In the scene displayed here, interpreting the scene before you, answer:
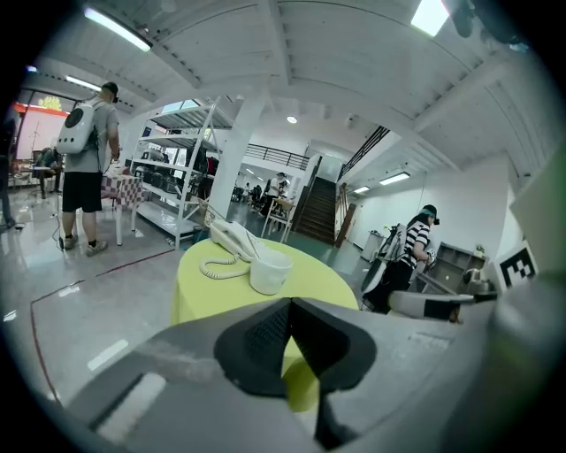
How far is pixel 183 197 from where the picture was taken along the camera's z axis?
4.449 feet

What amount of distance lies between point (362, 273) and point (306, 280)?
2166mm

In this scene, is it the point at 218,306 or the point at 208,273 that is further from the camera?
the point at 208,273

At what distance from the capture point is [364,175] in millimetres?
3450

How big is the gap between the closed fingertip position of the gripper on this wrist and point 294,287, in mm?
306

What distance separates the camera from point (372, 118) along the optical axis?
1.36 m

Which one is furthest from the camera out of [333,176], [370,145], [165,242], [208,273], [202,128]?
[333,176]

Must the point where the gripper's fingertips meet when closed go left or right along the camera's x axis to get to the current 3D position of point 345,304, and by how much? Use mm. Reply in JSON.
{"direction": "right", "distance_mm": 182}

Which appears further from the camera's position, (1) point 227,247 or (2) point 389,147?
(2) point 389,147

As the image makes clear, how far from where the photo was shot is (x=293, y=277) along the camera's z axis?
0.44 metres

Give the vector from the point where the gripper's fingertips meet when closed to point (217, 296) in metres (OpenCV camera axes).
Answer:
(-0.149, 0.088, 0.130)

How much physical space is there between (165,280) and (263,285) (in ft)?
4.22

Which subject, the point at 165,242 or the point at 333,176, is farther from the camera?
the point at 333,176

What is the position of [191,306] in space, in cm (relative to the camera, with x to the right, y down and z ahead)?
(-16.9, 14.1, 19.1)

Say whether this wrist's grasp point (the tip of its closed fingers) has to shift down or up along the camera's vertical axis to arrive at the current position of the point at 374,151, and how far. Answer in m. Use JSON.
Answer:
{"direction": "up", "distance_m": 1.784}

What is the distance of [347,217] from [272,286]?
3232 millimetres

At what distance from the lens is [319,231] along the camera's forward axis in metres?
3.60

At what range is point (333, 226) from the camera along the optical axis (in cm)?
370.8

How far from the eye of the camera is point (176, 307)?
23.1cm

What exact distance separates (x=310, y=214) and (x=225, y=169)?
9.224 ft

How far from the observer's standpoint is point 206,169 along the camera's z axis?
1490 millimetres

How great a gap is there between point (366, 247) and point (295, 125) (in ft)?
19.81

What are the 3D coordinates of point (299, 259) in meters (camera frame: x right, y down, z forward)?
(0.063, 0.145, 0.600)

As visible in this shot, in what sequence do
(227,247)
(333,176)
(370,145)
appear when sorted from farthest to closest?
(333,176)
(370,145)
(227,247)

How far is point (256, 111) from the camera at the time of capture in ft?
5.32

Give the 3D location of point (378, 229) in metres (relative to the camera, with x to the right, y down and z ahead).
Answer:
(2.625, 0.040, 3.311)

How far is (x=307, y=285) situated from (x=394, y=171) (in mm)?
3815
